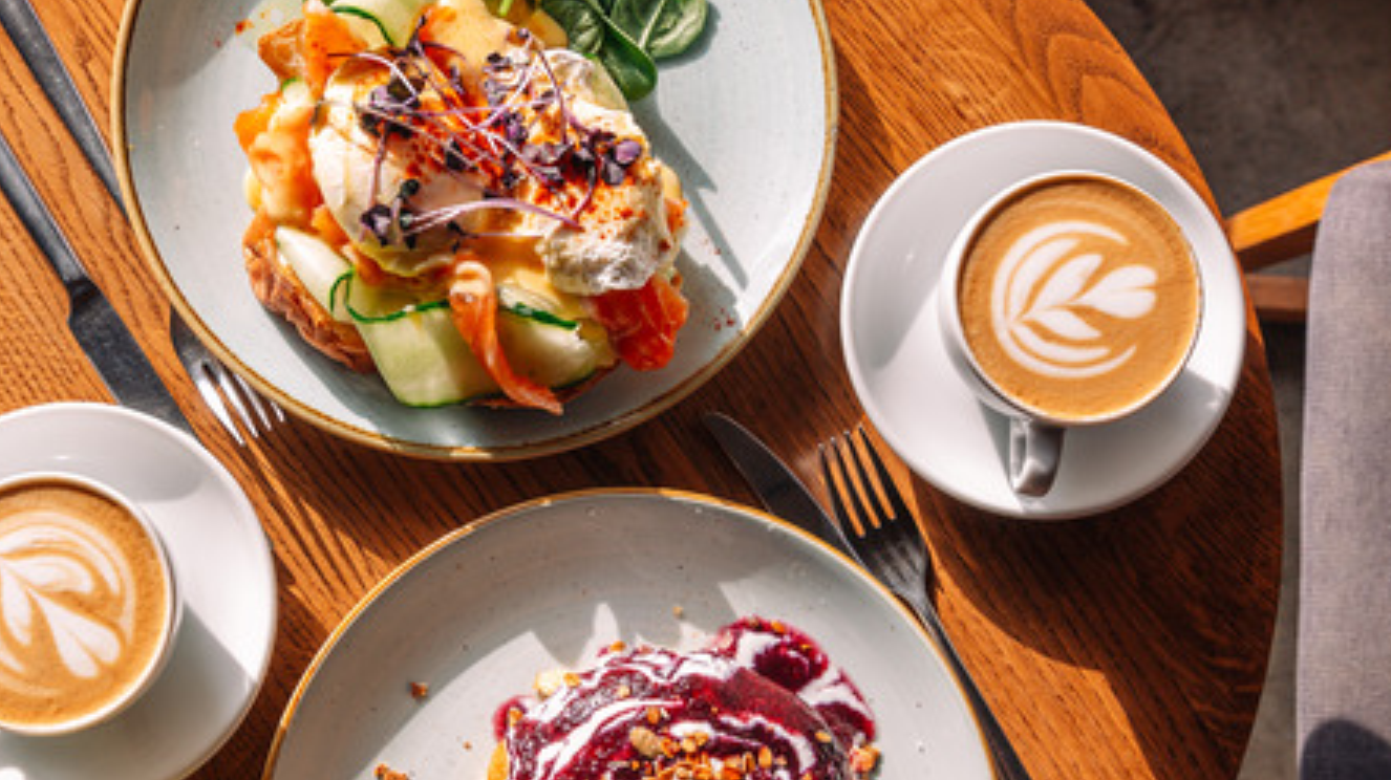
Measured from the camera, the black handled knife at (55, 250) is 67.1 cm away.
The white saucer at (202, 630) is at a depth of 62.5 cm.
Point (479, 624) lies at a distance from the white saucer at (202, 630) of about 10.0 cm.
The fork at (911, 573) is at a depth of 66.1 cm.
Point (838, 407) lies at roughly 66.8 cm from the camera.
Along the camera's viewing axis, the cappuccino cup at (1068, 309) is 60.7 cm out.
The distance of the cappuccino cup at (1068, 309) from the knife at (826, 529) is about 12.0 cm.
